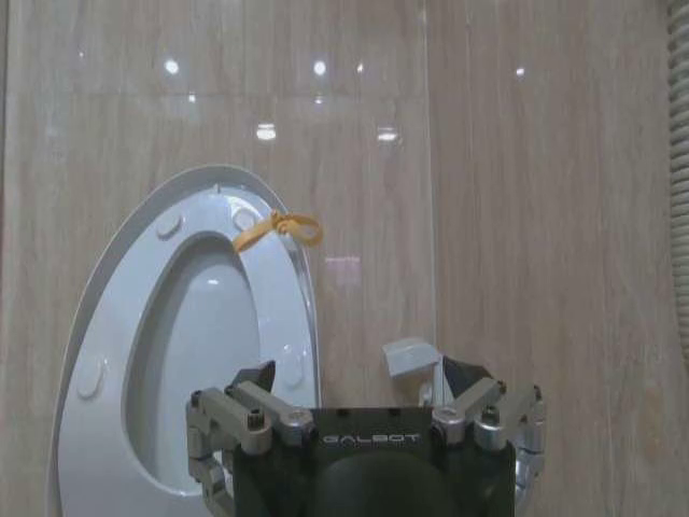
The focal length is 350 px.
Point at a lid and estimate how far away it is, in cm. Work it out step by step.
Position in the image: (183, 345)
Opposite edges: (69, 341), (315, 341)
Size in the image = 315 - 69 = 246 px
Actual size ≈ 40.5 cm
Depth = focal length * actual size / size in the image = 350 * 40.5 / 246 = 57.6 cm
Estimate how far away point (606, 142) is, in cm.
36.2
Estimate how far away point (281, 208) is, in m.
0.64
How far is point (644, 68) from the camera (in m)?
0.32
